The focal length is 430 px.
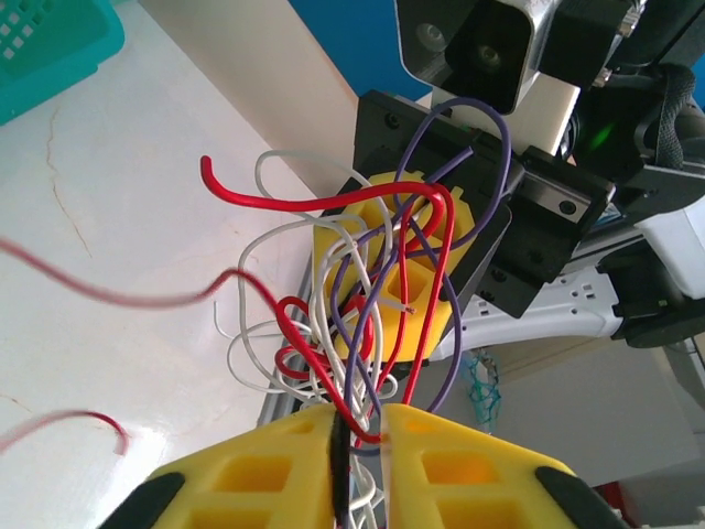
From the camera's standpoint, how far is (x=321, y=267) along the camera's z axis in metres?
0.135

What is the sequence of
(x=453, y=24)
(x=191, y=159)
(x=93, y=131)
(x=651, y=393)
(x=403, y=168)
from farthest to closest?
(x=651, y=393) → (x=191, y=159) → (x=93, y=131) → (x=403, y=168) → (x=453, y=24)

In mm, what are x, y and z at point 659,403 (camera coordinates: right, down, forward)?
(777, 355, 1087)

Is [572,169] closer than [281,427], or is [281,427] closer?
[281,427]

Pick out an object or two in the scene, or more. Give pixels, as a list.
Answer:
- cables (364, 309)

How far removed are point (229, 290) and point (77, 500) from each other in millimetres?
227

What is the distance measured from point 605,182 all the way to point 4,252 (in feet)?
1.227

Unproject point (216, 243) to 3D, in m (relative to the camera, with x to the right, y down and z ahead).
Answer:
(-0.150, -0.023, 0.476)

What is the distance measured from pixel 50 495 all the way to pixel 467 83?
34.3 centimetres

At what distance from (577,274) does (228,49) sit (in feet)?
1.772

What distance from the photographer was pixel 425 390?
2.348 feet

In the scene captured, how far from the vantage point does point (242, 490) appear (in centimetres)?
6.8

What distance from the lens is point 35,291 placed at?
315mm

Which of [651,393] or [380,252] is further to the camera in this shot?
[651,393]

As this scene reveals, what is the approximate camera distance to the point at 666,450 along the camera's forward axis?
3.549 ft

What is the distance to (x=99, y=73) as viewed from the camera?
0.430m

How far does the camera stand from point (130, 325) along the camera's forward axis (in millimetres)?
364

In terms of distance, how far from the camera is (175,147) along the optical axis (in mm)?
478
